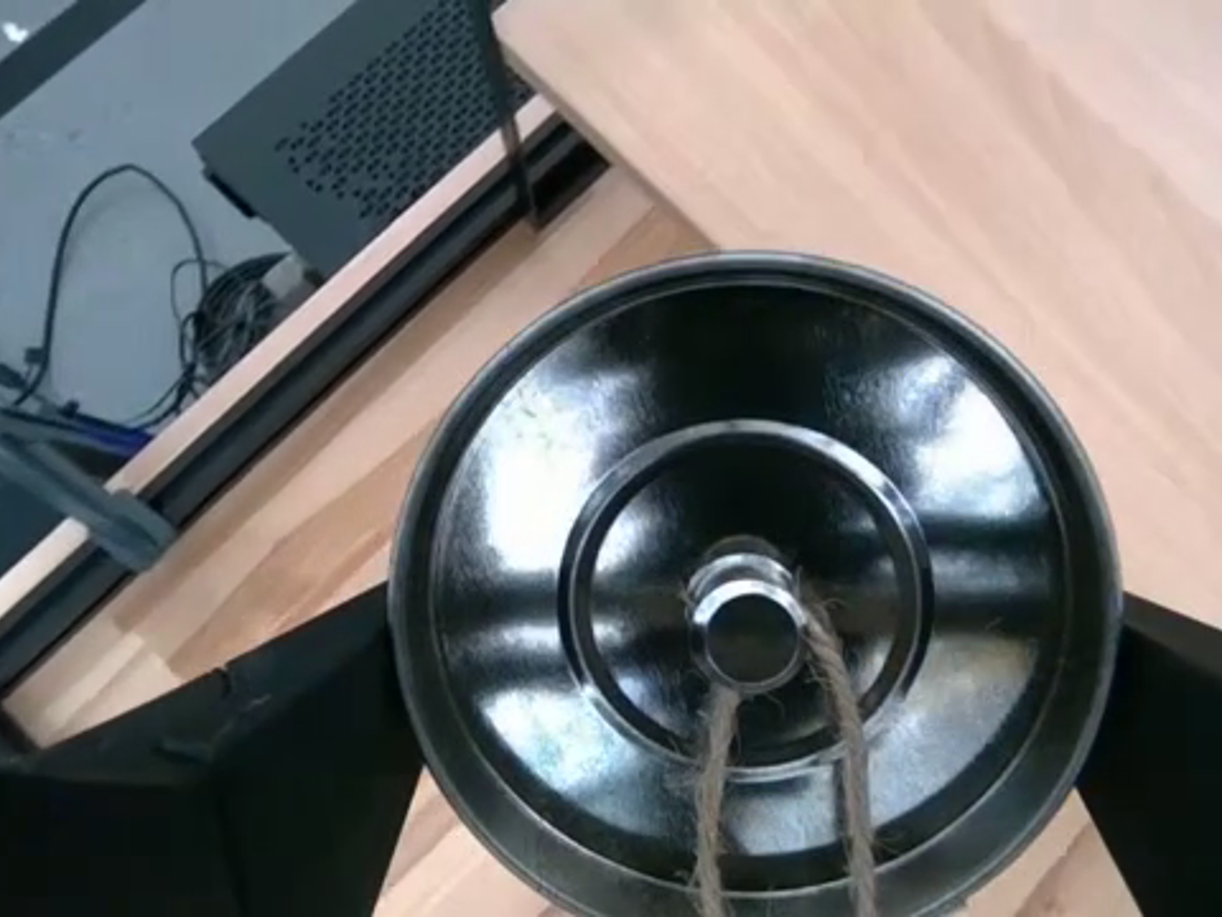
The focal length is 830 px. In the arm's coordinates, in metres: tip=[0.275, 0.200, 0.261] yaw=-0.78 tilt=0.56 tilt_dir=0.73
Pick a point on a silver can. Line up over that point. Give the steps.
Silver can: at (754, 617)
Going straight down, the gripper lands at: (742, 610)
Offset right in the picture ≈ -0.004 m
Offset up in the picture ≈ -0.002 m
Picture right, in the arm's axes = (cos(yaw), sin(yaw)) = (cos(-0.78), sin(-0.78)) = (0.711, -0.703)
Picture up, in the arm's axes = (-sin(yaw), cos(yaw)) = (0.703, 0.711)
Move = offset right × picture right + offset up × picture up = -0.004 × (0.711, -0.703) + (-0.002) × (0.703, 0.711) = (-0.004, 0.001) m
Goal = tip + move = (0.275, 0.200) + (-0.004, 0.001) = (0.271, 0.201) m
Distance to move = √((-0.004)² + 0.001²) = 0.004 m
Lined up to begin with (within 0.02 m)? 0.004 < 0.02, so yes
